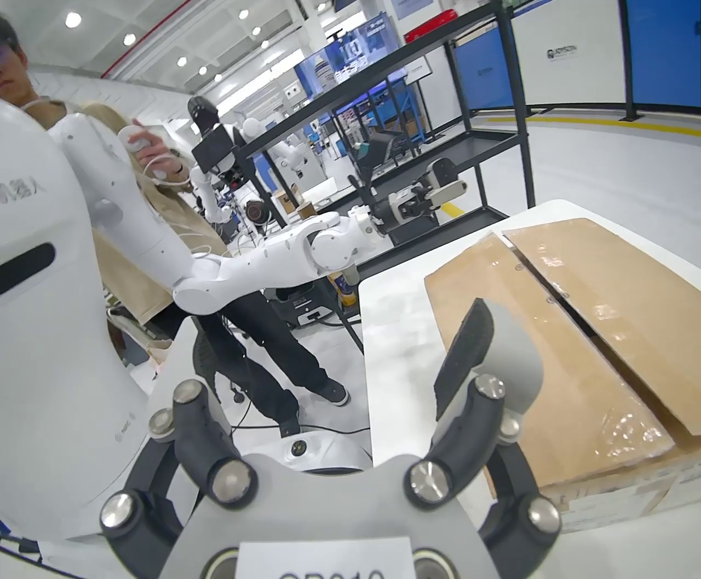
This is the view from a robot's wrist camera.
Camera distance of the surface at column 537, row 438? Looks like 21.2cm.
Check: the surface at column 400, row 435 nearer than 20cm to camera? (yes/no) no
Farther one, the surface at column 562, row 401 or the surface at column 460, row 225? The surface at column 460, row 225.
